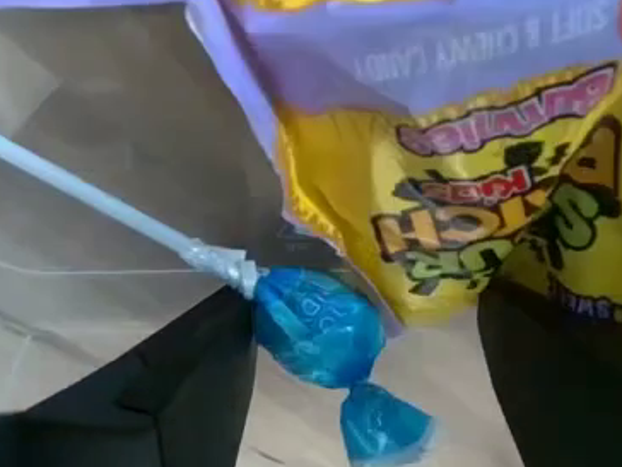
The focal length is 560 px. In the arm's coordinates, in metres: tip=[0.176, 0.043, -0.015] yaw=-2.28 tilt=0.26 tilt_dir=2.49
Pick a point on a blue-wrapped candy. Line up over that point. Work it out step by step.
Blue-wrapped candy: pixel (318, 322)
Where the gripper would land: (378, 297)
Error right in the picture: about -0.012 m
Error up in the picture: about 0.006 m, after correcting for the viewing angle (in raw pixels, the point is below the landing spot)
Picture right, in the arm's axes = (cos(yaw), sin(yaw)) = (cos(-2.28), sin(-2.28)) = (-0.651, -0.759)
Picture up, in the arm's axes = (-sin(yaw), cos(yaw)) = (0.759, -0.651)
Move = error right * picture right + error up * picture up = -0.012 * (-0.651, -0.759) + 0.006 * (0.759, -0.651) = (0.012, 0.005) m
Goal = tip + move = (0.176, 0.043) + (0.012, 0.005) = (0.188, 0.048) m
Distance to move = sqrt(0.012^2 + 0.005^2) = 0.013 m
Lined up already (within 0.02 m)? 0.013 < 0.02, so yes
